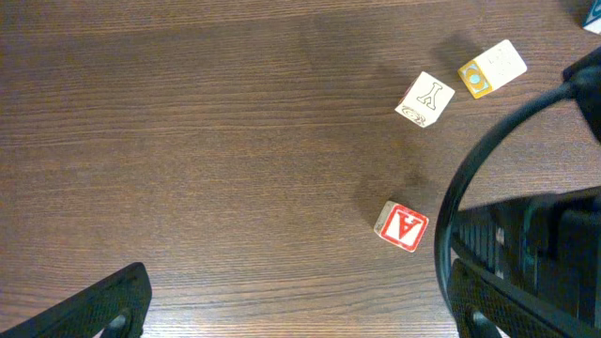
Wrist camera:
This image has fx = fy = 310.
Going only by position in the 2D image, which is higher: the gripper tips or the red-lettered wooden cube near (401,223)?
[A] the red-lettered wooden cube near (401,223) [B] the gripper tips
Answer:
[A]
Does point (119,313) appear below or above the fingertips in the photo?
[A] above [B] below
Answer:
[B]
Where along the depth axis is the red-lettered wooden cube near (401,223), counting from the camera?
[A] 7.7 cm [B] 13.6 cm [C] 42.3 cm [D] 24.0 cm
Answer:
[D]
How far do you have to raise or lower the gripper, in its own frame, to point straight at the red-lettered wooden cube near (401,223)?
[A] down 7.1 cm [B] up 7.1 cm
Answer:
[A]
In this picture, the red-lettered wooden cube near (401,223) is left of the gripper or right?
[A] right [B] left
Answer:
[A]
